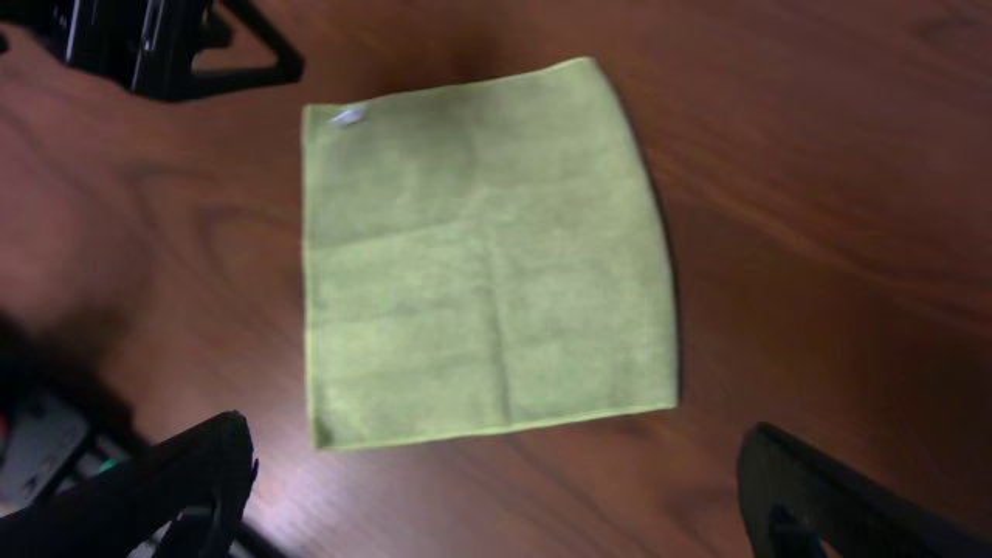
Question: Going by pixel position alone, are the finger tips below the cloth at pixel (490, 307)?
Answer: yes

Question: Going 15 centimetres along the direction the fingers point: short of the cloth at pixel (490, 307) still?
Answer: yes

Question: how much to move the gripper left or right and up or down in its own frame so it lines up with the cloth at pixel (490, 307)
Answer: left by 0.3 centimetres and down by 11.3 centimetres

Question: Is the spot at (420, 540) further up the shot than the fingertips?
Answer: no

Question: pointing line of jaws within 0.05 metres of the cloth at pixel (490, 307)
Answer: no

